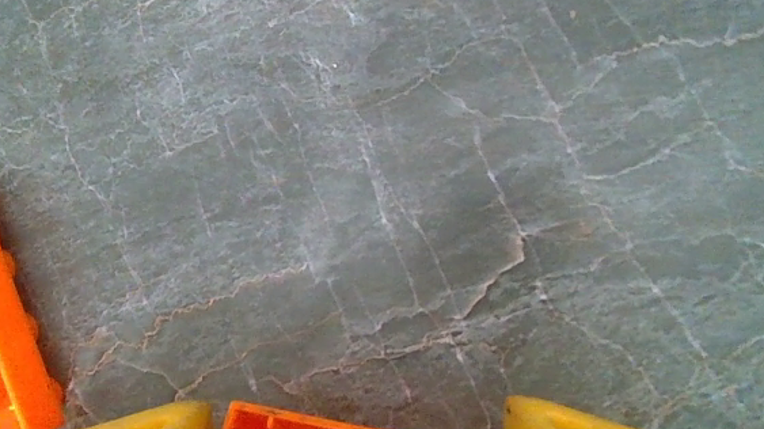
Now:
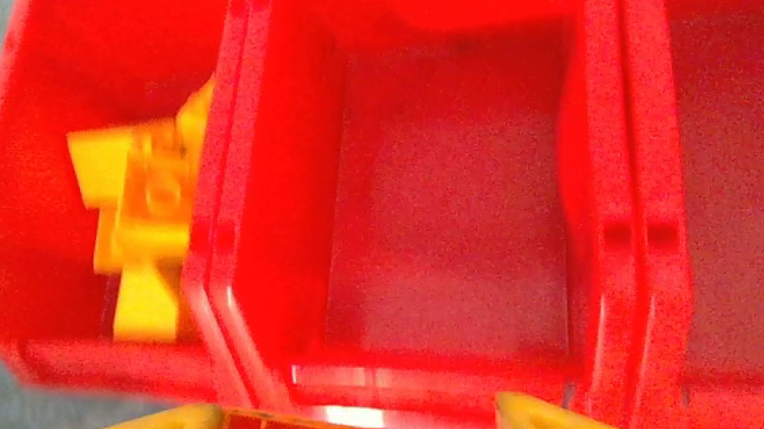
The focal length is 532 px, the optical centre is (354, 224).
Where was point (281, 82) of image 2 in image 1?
out of view
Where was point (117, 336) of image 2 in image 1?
out of view
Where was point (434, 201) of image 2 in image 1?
out of view
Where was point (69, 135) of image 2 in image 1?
out of view
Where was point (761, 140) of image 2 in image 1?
out of view
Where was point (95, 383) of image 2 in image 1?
out of view
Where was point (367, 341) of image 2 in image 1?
out of view
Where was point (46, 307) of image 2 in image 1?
out of view
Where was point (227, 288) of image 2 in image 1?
out of view
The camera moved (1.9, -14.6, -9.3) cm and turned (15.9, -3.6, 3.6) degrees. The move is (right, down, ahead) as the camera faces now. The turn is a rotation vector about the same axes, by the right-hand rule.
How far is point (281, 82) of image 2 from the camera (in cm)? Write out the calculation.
Match in image 1: out of view, so can't triangulate
Depth ~ 19.3 cm
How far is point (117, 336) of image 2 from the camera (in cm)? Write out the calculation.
Match in image 1: out of view, so can't triangulate
Depth ~ 22.3 cm
